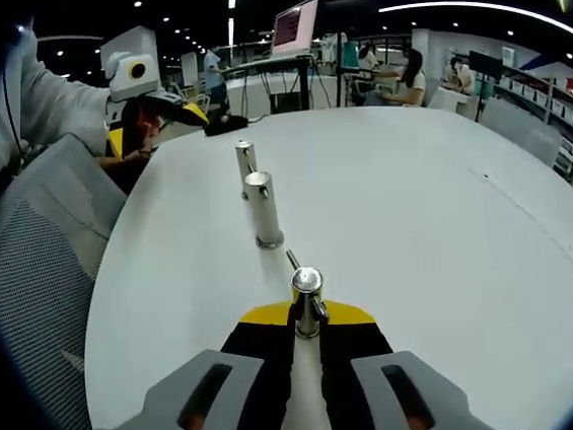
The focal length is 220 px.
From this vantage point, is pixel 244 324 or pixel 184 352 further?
pixel 184 352

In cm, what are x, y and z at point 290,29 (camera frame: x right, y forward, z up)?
(0.2, 59.8, 70.9)

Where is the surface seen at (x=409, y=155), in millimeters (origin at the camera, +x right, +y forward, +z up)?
(209, 315, 101)

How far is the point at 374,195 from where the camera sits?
0.23 meters

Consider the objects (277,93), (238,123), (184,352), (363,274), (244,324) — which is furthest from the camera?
(277,93)

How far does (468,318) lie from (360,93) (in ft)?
10.54

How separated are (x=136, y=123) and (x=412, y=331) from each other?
1.413 ft

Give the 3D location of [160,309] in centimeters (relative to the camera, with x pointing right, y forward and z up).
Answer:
(-10.2, 13.9, -7.6)

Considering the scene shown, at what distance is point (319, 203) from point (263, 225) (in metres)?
0.08

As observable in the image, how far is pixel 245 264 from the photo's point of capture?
173 mm

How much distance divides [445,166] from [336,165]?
7.67 inches

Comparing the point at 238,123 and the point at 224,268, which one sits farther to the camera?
the point at 238,123

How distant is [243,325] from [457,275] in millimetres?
172

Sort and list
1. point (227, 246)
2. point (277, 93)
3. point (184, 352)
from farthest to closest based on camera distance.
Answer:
point (277, 93) > point (227, 246) > point (184, 352)

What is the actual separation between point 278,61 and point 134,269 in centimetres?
65.0

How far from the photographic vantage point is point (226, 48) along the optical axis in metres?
3.98

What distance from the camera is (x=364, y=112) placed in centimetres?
55.8

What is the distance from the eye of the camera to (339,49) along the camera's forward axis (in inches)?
52.74

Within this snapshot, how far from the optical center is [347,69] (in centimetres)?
141.5

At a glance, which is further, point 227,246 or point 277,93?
point 277,93

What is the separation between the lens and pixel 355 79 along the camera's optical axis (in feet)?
8.26

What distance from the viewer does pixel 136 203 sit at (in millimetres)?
267

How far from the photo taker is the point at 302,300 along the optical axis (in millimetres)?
94
